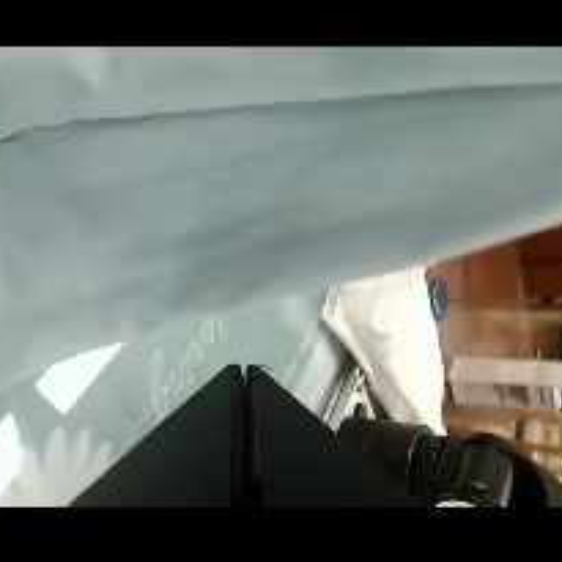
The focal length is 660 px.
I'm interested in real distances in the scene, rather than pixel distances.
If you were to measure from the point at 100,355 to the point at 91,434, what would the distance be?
43 millimetres

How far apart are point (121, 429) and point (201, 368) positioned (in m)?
0.081

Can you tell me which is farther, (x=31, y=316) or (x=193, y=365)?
(x=193, y=365)

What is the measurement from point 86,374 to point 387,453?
29.1 cm

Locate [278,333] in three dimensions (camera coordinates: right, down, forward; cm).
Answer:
(-0.2, 4.2, 52.7)

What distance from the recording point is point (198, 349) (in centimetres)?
43.4

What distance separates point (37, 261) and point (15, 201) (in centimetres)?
3.0

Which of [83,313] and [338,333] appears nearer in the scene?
[83,313]

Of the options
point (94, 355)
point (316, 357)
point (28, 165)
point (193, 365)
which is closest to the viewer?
point (28, 165)

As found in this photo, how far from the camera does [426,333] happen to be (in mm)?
734

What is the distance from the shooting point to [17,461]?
1.004 ft

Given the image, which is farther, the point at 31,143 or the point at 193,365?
the point at 193,365

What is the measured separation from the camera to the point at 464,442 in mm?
553

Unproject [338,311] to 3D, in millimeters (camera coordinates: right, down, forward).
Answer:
(52, 27, 602)

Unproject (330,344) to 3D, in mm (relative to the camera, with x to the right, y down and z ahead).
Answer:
(46, 58, 612)

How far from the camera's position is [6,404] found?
30.1 centimetres

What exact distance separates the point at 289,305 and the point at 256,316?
0.054 meters

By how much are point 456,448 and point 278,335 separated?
0.176 metres

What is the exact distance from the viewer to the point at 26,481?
0.310 m

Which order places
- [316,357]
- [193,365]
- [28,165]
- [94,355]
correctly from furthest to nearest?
[316,357] > [193,365] > [94,355] > [28,165]

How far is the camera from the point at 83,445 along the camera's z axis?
34.2 centimetres

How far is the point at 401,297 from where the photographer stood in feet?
2.088

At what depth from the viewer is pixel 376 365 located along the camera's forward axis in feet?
2.112
